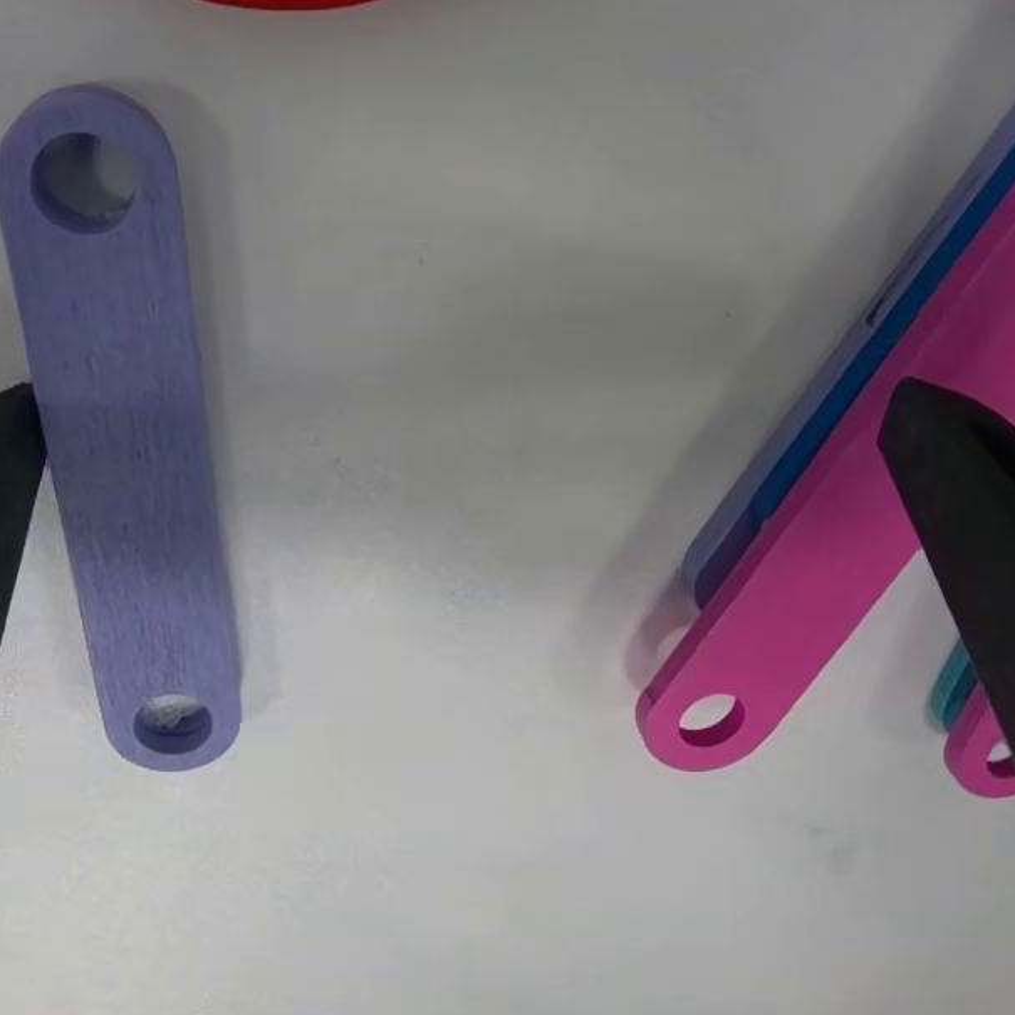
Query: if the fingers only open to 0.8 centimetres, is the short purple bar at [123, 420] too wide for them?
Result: yes
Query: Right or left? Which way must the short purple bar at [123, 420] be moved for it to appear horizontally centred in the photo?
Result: right
